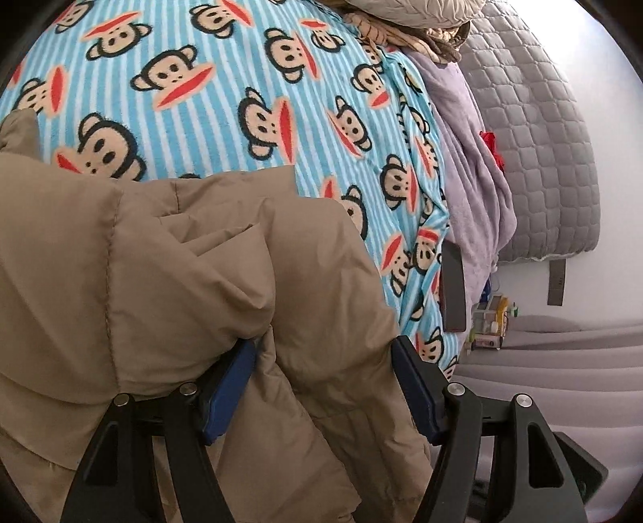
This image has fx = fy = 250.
**How distant is the blue monkey-print blanket at pixel (225,93) from the spot at pixel (372,323), in centimetres?**
22.5 centimetres.

**Using depth, how far is the spot at pixel (371,131) from the spot at pixel (489,350), in centimetres?**
106.3 centimetres.

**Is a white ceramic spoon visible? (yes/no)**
No.

**Point to a tan padded jacket, then give the depth in centimetres.**
(181,281), 7.3 centimetres

